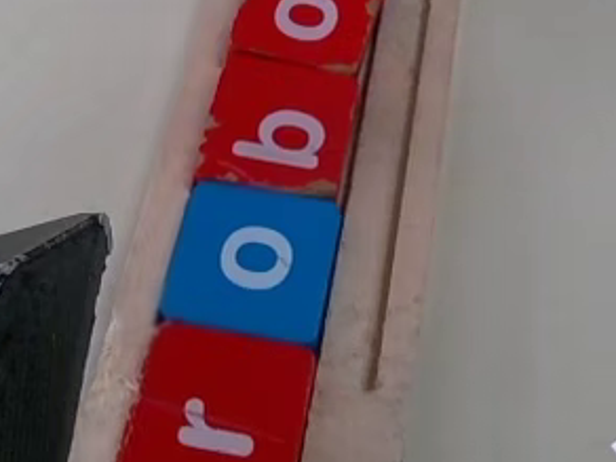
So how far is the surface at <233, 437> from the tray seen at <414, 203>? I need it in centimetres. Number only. 6.3
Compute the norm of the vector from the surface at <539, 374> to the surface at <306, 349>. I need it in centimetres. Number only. 4.7
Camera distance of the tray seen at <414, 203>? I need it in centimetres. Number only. 18.0
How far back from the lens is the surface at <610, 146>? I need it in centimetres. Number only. 18.9
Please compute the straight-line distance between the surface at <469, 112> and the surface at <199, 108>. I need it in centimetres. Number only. 6.3
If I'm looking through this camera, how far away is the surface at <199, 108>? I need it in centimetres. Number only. 19.2
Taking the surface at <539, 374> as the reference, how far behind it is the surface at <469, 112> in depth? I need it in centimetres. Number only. 2.6
